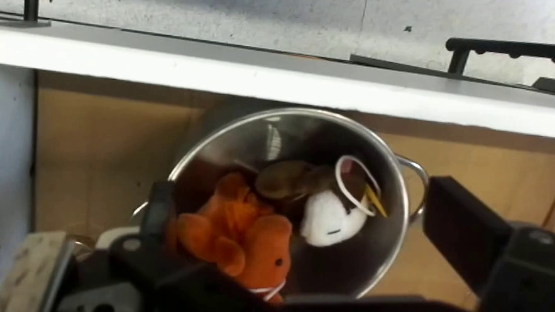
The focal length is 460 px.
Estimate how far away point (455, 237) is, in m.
0.14
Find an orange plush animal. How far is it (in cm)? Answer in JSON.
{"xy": [234, 228], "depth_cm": 23.8}
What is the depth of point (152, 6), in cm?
70.1
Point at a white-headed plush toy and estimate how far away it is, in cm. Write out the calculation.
Position in the image: (332, 219)
Edge pixels: (304, 208), (352, 237)
Size in the image = sqrt((352 - 304)^2 + (237 - 208)^2) = 56 px
True size ≈ 3.0 cm
Distance from the camera = focal length * true size / size in the image = 460 * 3.0 / 56 = 24.6 cm
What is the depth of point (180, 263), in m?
0.10
